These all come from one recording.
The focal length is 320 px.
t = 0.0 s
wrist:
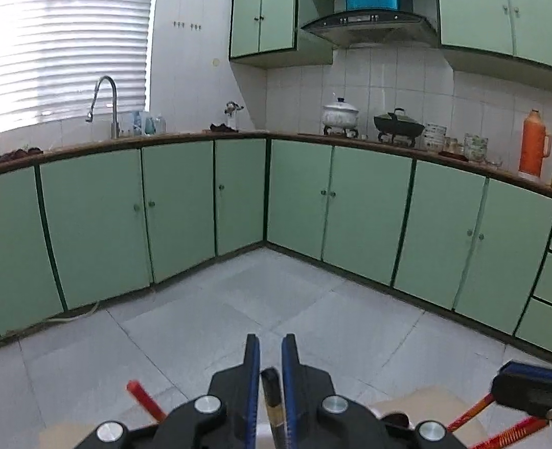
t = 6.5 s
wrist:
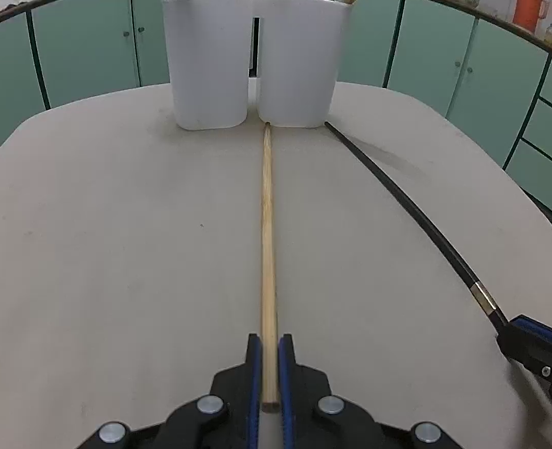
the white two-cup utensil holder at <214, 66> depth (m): 0.2
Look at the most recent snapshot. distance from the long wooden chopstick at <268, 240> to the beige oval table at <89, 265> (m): 0.1
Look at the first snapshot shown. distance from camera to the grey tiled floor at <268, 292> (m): 1.6
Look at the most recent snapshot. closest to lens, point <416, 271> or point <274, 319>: point <274, 319>
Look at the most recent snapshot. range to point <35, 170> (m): 0.2
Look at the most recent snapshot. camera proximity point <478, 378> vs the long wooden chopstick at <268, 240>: point <478, 378>
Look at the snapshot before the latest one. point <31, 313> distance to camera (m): 1.1
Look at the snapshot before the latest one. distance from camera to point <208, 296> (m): 1.5
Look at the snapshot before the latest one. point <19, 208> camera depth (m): 1.0
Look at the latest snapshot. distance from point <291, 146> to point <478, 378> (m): 0.2
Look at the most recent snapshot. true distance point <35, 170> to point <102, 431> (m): 0.3
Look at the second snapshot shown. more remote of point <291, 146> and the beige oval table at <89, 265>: point <291, 146>
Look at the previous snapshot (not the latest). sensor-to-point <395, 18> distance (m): 1.3
